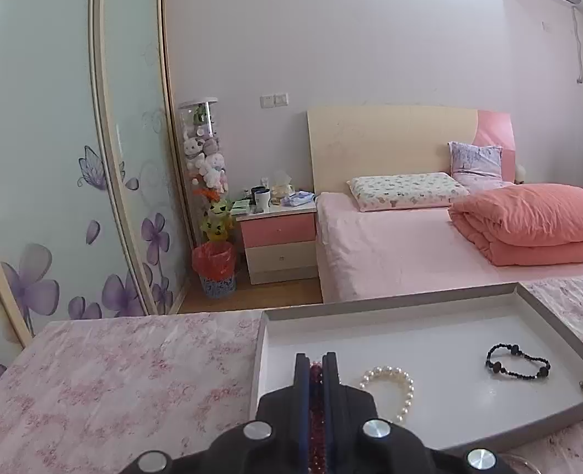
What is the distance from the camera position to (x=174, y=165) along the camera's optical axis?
216.7 cm

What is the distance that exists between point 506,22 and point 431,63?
838mm

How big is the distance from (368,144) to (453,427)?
208.1cm

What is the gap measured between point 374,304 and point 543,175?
2757 mm

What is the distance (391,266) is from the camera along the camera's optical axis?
120.4 cm

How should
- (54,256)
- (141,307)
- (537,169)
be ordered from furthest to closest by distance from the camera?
(537,169) → (141,307) → (54,256)

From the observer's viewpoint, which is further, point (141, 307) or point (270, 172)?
point (270, 172)

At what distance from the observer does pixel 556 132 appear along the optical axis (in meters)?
2.087

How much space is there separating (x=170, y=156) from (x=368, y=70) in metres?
1.413

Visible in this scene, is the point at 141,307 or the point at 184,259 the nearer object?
the point at 141,307

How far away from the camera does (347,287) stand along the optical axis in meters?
1.135

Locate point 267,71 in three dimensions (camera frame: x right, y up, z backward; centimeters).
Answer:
(-16.9, 109.6, -204.9)

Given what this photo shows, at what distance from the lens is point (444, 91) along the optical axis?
6.744 feet

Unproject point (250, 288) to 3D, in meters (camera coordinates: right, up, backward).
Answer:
(-0.260, -0.316, -2.092)

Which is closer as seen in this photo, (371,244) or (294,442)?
(294,442)

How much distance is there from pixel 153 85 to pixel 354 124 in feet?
4.271

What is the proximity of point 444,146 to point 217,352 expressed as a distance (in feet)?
7.248

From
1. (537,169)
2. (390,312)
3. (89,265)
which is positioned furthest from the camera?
(537,169)

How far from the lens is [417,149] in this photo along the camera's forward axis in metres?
2.120

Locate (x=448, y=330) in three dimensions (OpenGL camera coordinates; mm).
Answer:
(180, -103, -347)

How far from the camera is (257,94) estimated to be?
2097mm

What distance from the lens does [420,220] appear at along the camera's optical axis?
1.613 m

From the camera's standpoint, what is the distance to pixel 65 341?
0.413m
